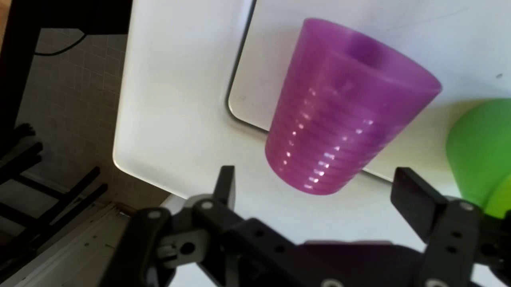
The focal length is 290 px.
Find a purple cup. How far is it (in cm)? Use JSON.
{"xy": [359, 90], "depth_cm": 12.1}
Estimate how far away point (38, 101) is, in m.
1.393
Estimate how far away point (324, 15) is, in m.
0.186
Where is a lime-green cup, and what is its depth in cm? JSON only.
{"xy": [478, 146], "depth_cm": 14.8}
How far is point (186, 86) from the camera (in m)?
0.224
